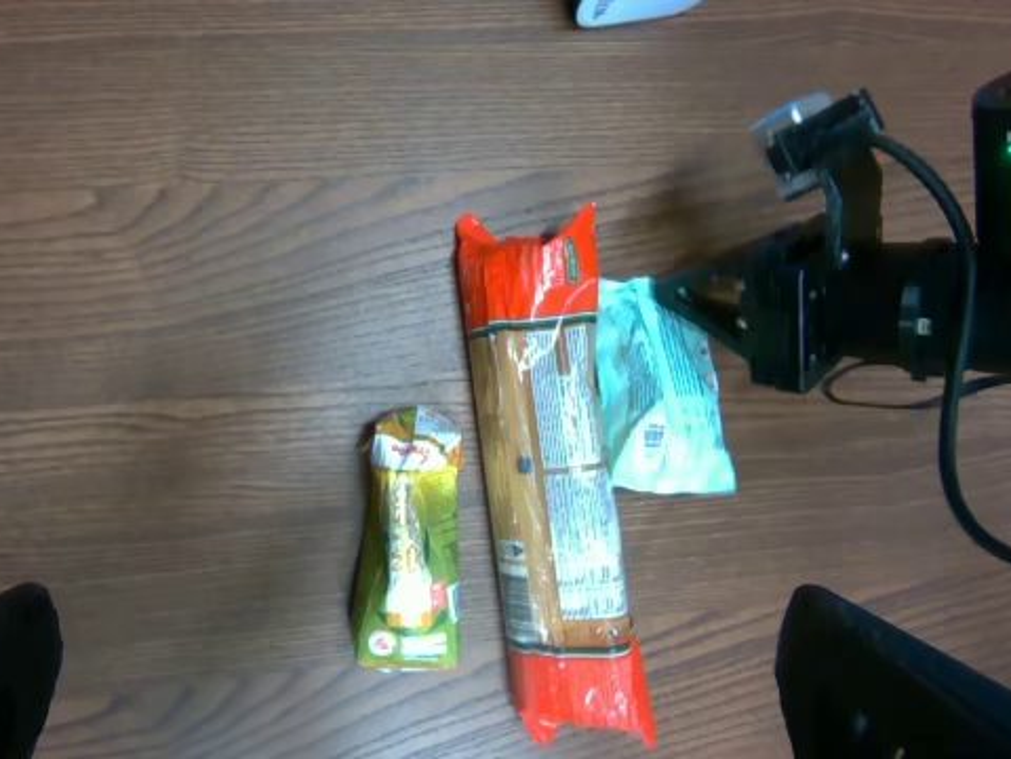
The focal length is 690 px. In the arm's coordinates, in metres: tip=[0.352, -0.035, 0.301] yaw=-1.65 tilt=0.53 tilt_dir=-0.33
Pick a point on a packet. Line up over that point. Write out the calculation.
Packet: pixel (527, 277)
Where the gripper would land: (327, 468)
Error right in the picture ~ 0.104 m
Error up in the picture ~ 0.107 m
Picture right, in the arm's axes = (cos(yaw), sin(yaw)) = (cos(-1.65), sin(-1.65)) = (-0.079, -0.997)
Picture up, in the arm's axes = (-sin(yaw), cos(yaw)) = (0.997, -0.079)
Move = error right * picture right + error up * picture up = 0.104 * (-0.079, -0.997) + 0.107 * (0.997, -0.079) = (0.098, -0.112) m
Goal = tip + move = (0.352, -0.035) + (0.098, -0.112) = (0.450, -0.147) m
Distance to move = sqrt(0.098**2 + (-0.112)**2) = 0.149 m
Lined up before moving (within 0.02 m)? 0.149 >= 0.02, so no
